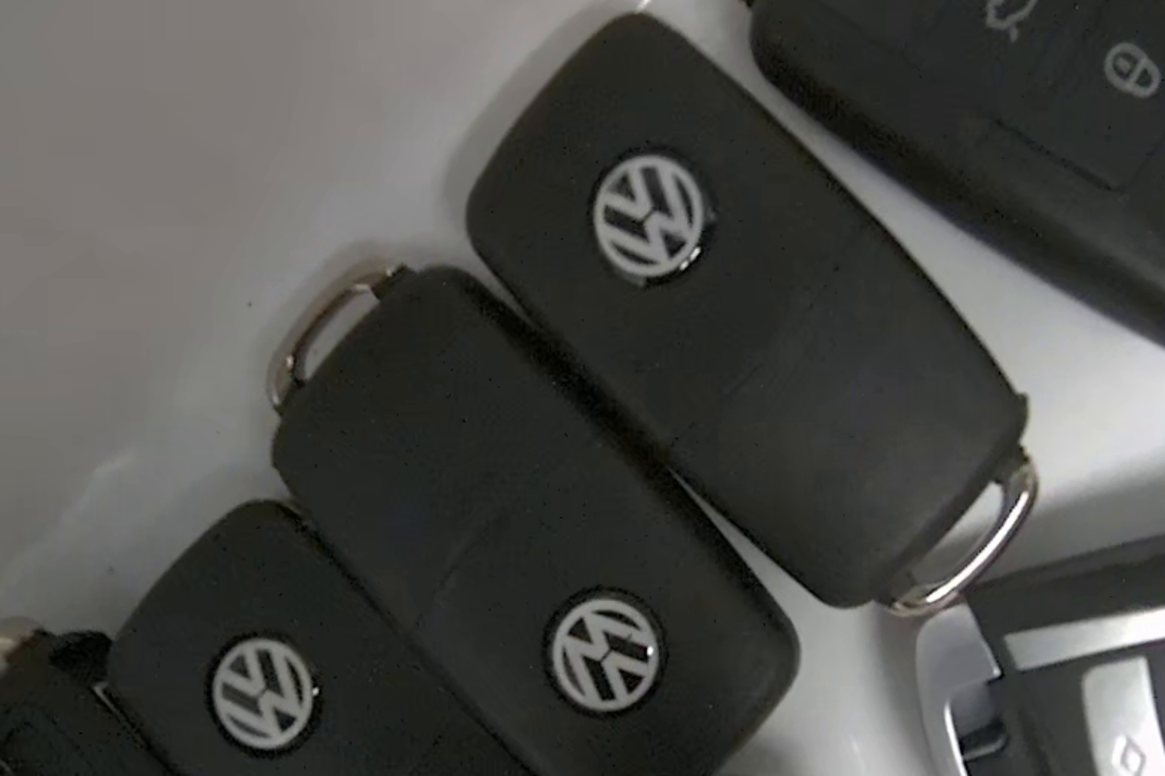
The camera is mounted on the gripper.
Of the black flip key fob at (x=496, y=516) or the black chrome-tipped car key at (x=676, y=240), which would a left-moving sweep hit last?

the black flip key fob

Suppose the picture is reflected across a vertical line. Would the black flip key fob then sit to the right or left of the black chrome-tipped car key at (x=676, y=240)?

right

